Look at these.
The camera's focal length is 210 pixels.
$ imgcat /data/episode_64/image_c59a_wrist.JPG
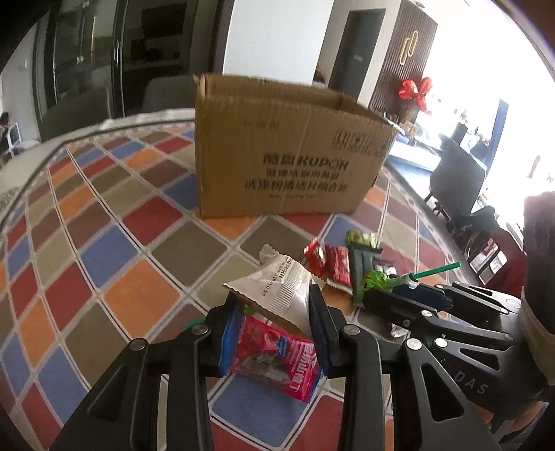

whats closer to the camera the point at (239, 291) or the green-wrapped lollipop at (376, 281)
the point at (239, 291)

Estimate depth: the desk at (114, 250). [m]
0.199 metres

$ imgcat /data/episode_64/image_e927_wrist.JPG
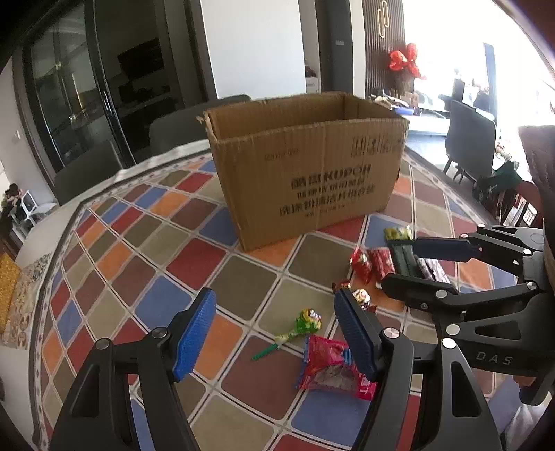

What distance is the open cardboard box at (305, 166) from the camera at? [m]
0.201 metres

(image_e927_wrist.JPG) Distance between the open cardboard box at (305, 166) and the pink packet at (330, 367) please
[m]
0.189 metres

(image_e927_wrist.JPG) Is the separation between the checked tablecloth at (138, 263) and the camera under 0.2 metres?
no

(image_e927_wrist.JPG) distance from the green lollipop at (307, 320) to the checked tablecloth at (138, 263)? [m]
0.259 metres

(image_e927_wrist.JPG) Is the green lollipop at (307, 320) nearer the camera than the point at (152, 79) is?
yes

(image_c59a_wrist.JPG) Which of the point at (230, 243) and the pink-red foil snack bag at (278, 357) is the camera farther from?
the point at (230, 243)

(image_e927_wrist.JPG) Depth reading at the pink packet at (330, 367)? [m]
0.156 metres

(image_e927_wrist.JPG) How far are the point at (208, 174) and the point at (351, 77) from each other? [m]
2.822 metres

